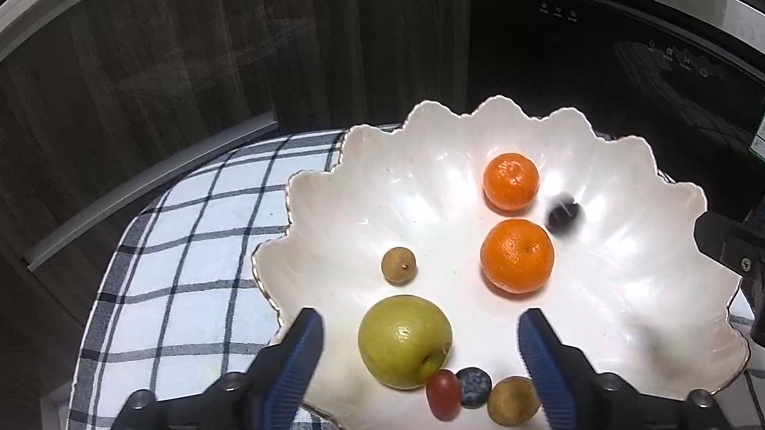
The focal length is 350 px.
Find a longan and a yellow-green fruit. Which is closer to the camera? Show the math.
Longan: pixel (398, 265), depth: about 21.3 cm
Yellow-green fruit: pixel (404, 342), depth: about 15.1 cm
Compare the depths: 15.1 < 21.3
Closer: yellow-green fruit
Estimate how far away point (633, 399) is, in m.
0.064
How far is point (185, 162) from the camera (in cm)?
46.2
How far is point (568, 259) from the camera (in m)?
0.234
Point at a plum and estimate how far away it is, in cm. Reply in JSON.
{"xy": [562, 211], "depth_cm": 25.4}
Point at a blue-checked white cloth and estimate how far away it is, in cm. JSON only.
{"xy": [199, 236], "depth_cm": 26.0}
